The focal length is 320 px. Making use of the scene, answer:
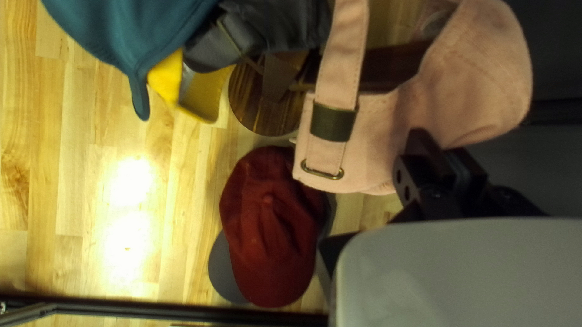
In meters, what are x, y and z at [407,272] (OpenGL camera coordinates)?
(0.024, -0.022, -0.066)

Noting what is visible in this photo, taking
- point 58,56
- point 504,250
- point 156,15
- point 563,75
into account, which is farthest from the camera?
point 58,56

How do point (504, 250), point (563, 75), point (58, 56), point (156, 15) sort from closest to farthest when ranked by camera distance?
1. point (504, 250)
2. point (156, 15)
3. point (563, 75)
4. point (58, 56)

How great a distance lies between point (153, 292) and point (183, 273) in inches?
2.63

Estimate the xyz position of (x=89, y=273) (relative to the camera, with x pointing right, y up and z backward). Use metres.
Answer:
(-0.370, -0.196, -0.590)

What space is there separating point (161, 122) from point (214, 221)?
8.07 inches

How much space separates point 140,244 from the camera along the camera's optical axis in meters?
0.593

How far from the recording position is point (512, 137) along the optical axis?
0.425 metres

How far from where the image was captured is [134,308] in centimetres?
59.6

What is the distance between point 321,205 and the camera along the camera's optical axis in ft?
1.701

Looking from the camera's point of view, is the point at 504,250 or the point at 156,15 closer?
the point at 504,250

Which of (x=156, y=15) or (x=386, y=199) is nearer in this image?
(x=156, y=15)

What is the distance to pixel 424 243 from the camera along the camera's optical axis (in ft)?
0.235

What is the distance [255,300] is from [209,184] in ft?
0.725

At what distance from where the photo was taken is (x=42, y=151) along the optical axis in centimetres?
55.9

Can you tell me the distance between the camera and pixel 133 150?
1.879 ft

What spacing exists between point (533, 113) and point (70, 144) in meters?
0.705

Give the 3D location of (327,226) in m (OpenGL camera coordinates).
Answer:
(0.067, -0.108, -0.585)

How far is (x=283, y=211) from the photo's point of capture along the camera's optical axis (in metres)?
0.479

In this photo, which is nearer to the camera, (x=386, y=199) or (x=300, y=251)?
(x=300, y=251)

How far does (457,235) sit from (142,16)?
8.01 inches

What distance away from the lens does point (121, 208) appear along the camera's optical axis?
58.2cm

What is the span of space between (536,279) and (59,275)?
725 mm
